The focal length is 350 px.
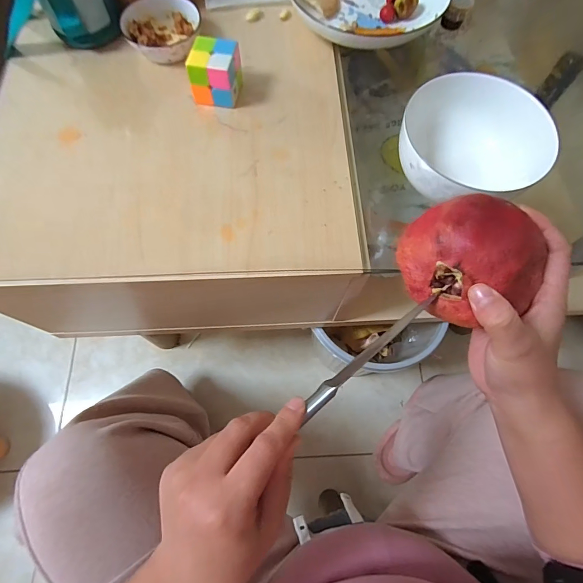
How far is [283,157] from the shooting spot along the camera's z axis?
0.41 m

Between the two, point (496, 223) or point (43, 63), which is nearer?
point (496, 223)

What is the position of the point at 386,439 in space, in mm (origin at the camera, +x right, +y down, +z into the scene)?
(200, 311, 742)

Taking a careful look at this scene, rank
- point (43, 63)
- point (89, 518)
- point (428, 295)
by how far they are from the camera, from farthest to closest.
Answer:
1. point (43, 63)
2. point (89, 518)
3. point (428, 295)

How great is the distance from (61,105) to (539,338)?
547 mm

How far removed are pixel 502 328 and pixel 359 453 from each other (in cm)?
62.2

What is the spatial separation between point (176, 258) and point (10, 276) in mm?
159

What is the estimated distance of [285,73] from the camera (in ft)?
1.51

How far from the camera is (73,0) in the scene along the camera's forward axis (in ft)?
1.33

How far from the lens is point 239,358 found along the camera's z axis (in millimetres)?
812

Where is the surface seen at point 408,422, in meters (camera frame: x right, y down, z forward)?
(0.235, 0.263, 0.708)

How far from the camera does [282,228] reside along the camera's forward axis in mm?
376

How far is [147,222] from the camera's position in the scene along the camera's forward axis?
378 millimetres

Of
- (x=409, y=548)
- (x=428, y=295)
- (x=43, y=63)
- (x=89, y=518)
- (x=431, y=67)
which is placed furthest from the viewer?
(x=431, y=67)

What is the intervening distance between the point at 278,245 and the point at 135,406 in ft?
1.00

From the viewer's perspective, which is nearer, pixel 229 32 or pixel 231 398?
pixel 229 32

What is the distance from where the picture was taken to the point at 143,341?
0.81 meters

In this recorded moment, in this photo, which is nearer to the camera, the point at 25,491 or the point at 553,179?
the point at 25,491

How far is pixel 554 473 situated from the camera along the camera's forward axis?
24.7 centimetres

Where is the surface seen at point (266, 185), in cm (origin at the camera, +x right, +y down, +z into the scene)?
(-2.8, -11.8, 39.5)

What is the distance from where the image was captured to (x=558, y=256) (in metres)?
0.24

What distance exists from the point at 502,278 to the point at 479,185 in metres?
0.22

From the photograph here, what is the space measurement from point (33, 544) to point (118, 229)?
0.30 m
